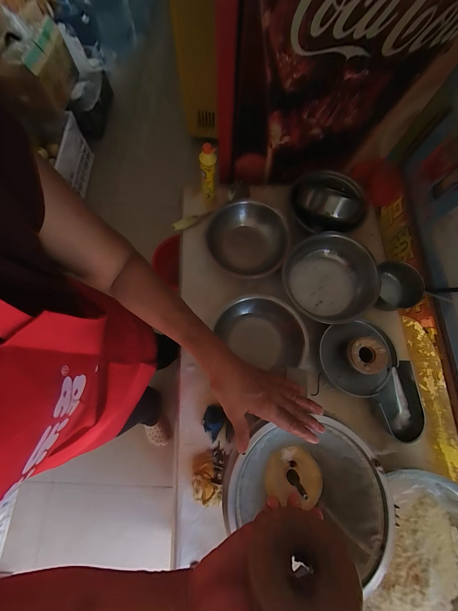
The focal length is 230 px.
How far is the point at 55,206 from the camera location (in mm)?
216

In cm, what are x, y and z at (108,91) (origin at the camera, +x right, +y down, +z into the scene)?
(-90.2, -160.7, 173.3)

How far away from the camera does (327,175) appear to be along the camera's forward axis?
0.917 meters

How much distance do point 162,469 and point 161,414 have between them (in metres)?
0.288

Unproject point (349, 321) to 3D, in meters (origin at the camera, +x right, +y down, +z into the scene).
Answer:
(0.390, 0.051, 0.749)

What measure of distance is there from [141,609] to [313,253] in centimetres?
89.6

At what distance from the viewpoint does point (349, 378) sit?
771 millimetres

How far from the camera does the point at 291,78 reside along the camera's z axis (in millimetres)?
728

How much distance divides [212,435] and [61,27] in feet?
7.797

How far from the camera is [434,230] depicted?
31.45 inches

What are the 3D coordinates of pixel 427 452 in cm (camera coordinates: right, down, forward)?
(63.1, 46.7, 73.4)

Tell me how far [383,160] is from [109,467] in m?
1.863

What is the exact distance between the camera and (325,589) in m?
0.208

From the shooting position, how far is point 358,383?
76.6 centimetres

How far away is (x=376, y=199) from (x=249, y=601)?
49.37 inches

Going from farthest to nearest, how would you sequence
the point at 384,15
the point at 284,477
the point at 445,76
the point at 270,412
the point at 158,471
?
the point at 158,471 > the point at 445,76 > the point at 384,15 > the point at 284,477 > the point at 270,412

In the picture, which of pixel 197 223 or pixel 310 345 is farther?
pixel 197 223

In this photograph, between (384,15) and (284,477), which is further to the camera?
(384,15)

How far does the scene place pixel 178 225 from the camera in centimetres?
89.6

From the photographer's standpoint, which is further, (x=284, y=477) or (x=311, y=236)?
(x=311, y=236)

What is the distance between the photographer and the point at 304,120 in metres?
0.803

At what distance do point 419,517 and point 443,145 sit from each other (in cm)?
113.7

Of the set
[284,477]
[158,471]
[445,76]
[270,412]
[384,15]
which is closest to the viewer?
[270,412]
